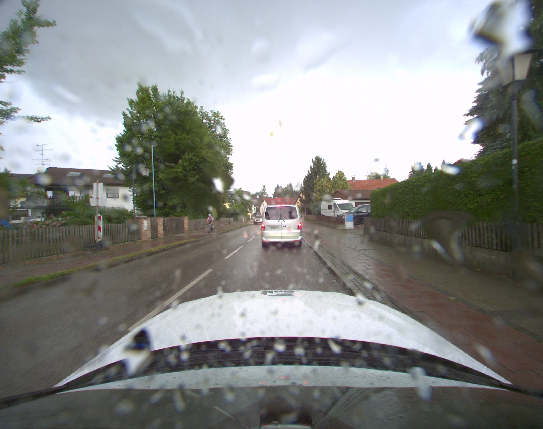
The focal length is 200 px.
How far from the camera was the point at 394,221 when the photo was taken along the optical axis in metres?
8.14

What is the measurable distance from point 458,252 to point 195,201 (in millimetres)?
17937

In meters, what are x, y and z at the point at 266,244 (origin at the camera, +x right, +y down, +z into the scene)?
(-0.38, 1.33, 8.76)

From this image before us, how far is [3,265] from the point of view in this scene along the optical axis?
19.4 feet

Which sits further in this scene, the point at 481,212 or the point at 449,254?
the point at 449,254

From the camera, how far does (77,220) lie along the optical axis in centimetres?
980

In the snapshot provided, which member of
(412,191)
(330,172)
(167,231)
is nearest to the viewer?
(412,191)

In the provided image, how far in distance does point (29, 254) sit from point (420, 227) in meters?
12.8

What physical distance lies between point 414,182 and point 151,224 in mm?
14386

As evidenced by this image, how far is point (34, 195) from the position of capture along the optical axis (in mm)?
7232

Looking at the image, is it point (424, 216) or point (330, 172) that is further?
point (330, 172)

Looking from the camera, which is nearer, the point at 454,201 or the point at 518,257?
the point at 518,257

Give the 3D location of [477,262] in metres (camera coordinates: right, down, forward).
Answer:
(4.64, 1.11, 4.66)

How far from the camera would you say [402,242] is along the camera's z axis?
7.63m

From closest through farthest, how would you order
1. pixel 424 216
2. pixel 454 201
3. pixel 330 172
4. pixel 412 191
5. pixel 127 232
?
pixel 454 201
pixel 424 216
pixel 412 191
pixel 127 232
pixel 330 172

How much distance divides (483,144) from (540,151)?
324 centimetres

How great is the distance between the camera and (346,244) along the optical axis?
8856 millimetres

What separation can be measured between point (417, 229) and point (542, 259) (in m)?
3.27

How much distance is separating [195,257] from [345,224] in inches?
509

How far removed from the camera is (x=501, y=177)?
4119 mm

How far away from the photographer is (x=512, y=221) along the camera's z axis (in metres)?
3.84

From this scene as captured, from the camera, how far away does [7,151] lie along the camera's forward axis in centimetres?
591

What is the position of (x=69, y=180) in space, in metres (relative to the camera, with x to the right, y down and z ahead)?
(-28.47, -4.49, 28.04)
